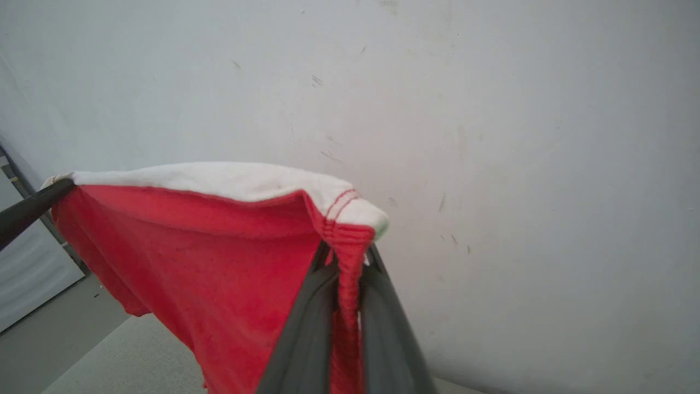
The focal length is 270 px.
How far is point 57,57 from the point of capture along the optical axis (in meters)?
0.506

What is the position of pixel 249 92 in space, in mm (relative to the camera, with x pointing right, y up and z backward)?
(-131, 136, -357)

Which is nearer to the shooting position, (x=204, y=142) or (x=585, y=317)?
(x=585, y=317)

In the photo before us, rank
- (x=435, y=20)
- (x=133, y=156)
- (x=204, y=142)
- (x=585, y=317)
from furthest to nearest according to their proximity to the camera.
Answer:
(x=133, y=156)
(x=204, y=142)
(x=585, y=317)
(x=435, y=20)

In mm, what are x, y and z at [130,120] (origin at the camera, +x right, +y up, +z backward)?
(-422, 145, -511)

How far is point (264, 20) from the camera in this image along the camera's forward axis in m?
0.294

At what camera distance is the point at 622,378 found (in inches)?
14.07

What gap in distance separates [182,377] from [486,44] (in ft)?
2.005

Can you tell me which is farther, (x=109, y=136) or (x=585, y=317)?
(x=109, y=136)

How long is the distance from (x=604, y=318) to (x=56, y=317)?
1.986 meters

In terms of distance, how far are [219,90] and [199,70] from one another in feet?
0.120

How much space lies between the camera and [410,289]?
436 mm

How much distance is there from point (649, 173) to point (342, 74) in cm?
30.0

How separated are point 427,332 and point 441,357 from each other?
74mm

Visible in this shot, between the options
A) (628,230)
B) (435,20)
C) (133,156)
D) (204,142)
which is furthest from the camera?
(133,156)

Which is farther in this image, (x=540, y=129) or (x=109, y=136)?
(x=109, y=136)

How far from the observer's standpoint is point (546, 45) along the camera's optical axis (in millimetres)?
208

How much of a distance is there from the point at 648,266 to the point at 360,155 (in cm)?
33.1

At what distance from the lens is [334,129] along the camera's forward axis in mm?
333

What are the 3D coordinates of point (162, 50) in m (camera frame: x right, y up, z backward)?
(-0.270, 0.211, -0.381)

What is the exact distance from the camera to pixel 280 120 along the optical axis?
361mm

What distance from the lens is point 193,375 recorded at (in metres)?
0.429

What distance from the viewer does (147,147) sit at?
0.536m
